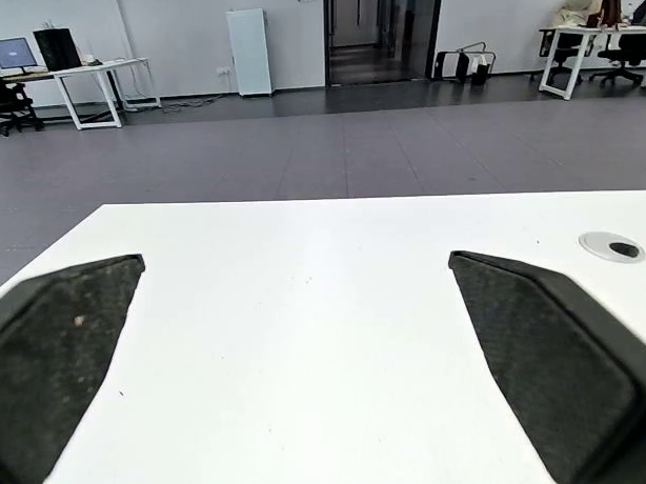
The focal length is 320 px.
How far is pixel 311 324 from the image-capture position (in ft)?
1.01

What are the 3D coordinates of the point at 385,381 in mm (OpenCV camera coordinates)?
(49, 110, 248)

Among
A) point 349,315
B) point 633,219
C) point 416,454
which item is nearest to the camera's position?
point 416,454

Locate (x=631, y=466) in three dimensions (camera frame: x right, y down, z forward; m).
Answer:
(0.044, 0.032, 0.043)

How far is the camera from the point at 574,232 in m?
0.41

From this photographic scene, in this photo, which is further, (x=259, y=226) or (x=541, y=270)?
(x=259, y=226)

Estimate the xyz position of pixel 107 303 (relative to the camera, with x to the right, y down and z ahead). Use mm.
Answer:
(-55, 16, 80)

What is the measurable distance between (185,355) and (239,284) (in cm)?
10.3

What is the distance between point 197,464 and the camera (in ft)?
0.68

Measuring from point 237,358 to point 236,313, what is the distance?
6.0cm

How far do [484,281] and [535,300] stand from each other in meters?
0.02

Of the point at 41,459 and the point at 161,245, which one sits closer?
the point at 41,459

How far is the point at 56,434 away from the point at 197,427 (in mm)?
194

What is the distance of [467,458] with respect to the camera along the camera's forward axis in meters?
0.20

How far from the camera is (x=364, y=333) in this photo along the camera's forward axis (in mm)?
293

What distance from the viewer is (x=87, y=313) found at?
72 millimetres

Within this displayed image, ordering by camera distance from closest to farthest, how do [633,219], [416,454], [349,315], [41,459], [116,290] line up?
[41,459] < [116,290] < [416,454] < [349,315] < [633,219]

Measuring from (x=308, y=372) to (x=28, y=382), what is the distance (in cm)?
22.4

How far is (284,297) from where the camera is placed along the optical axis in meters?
0.34

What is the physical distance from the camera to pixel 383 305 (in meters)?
0.32

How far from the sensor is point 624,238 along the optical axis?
0.39 meters

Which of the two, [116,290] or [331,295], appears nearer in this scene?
[116,290]

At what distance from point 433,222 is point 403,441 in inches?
12.25
